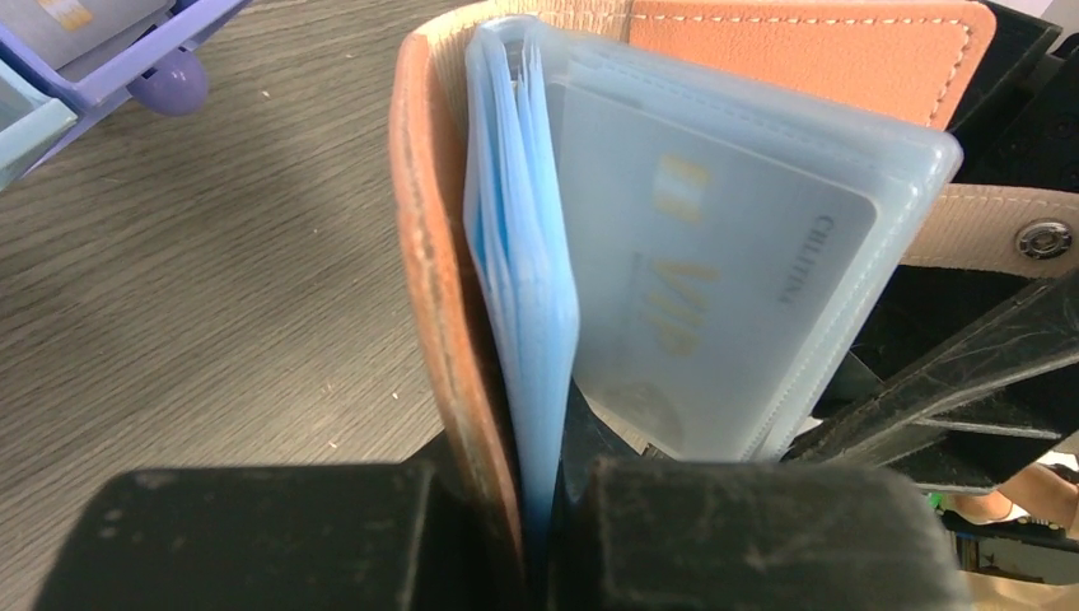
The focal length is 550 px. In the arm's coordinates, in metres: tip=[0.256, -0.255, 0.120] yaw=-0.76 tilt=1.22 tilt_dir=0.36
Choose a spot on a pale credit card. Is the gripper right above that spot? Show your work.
Pale credit card: pixel (713, 281)
Spot straight below the gripper: (323, 376)
Error right in the picture ≈ -0.023 m, after correcting for the viewing angle (in raw pixels, the point is right of the landing spot)
Error up in the picture ≈ 0.015 m
Picture right, in the arm's axes = (cos(yaw), sin(yaw)) = (cos(-0.76), sin(-0.76)) = (0.725, -0.689)
Picture up, in the arm's axes = (-sin(yaw), cos(yaw)) = (0.689, 0.725)
Move = error right × picture right + error up × picture up = -0.023 × (0.725, -0.689) + 0.015 × (0.689, 0.725) = (-0.006, 0.027) m
Target = tip + move = (0.256, -0.255) + (-0.006, 0.027) = (0.250, -0.228) m
Distance to move = √((-0.006)² + 0.027²) = 0.028 m
Lined up (within 0.02 m)? 0.028 ≥ 0.02, so no
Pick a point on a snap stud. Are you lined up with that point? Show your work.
Snap stud: pixel (1045, 237)
Spot straight below the gripper: (323, 376)
Error right in the picture ≈ 0.051 m
Error up in the picture ≈ 0.031 m
Picture right, in the arm's axes = (cos(yaw), sin(yaw)) = (cos(-0.76), sin(-0.76)) = (0.725, -0.689)
Picture up, in the arm's axes = (-sin(yaw), cos(yaw)) = (0.689, 0.725)
Move = error right × picture right + error up × picture up = 0.051 × (0.725, -0.689) + 0.031 × (0.689, 0.725) = (0.058, -0.013) m
Target = tip + move = (0.256, -0.255) + (0.058, -0.013) = (0.314, -0.268) m
Distance to move = √(0.058² + (-0.013)²) = 0.059 m
Lined up (within 0.02 m)? 0.059 ≥ 0.02, so no
